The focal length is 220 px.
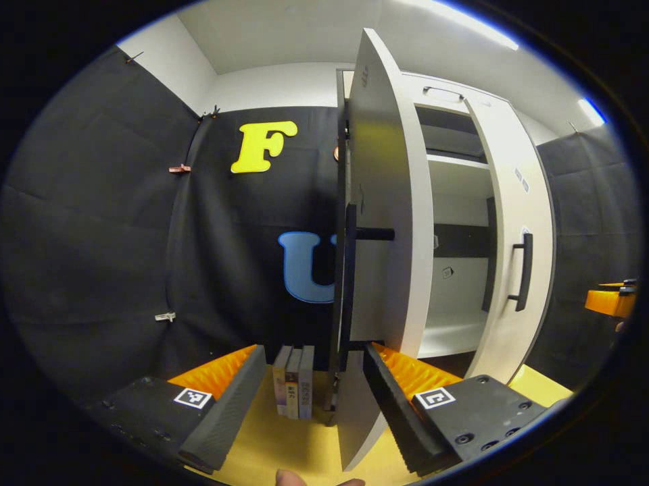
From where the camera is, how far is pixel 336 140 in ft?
2.941

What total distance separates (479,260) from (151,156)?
1.273 meters

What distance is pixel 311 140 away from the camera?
89.3 cm

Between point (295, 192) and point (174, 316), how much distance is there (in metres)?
0.801

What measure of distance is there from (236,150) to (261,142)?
0.400 feet

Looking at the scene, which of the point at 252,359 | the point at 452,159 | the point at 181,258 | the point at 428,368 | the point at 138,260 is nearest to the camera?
the point at 428,368

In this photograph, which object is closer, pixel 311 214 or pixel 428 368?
pixel 428 368

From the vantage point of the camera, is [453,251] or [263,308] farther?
[263,308]

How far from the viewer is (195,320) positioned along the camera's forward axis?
2.533 feet

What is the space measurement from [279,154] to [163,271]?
0.762 metres

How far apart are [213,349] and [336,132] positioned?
4.254 feet

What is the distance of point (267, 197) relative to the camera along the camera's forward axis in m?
0.864

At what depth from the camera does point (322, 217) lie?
0.863 metres

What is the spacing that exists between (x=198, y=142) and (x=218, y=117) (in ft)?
0.711

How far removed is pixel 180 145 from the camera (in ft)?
2.383

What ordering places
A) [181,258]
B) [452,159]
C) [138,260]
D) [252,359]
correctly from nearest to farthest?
[252,359] → [452,159] → [138,260] → [181,258]

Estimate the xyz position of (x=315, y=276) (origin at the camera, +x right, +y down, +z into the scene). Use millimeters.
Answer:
(-36, 151, 846)

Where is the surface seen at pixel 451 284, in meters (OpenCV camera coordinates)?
(0.415, 0.151, 0.608)

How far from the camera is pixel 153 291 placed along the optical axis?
622mm

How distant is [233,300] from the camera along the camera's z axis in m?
0.826

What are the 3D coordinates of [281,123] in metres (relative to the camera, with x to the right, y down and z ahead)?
(-0.204, -0.672, 0.898)

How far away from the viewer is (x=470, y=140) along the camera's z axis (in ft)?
1.575

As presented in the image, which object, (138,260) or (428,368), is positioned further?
(138,260)
